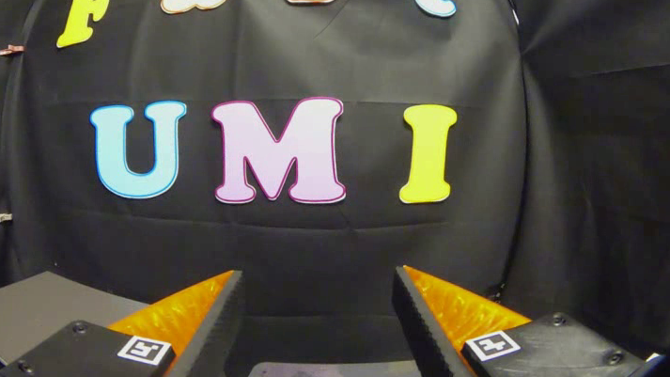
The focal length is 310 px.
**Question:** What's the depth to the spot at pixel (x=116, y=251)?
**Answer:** 77.5 cm

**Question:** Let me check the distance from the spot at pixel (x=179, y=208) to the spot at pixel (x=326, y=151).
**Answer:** 44.5 cm

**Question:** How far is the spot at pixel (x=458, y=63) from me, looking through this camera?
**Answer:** 79.5 cm

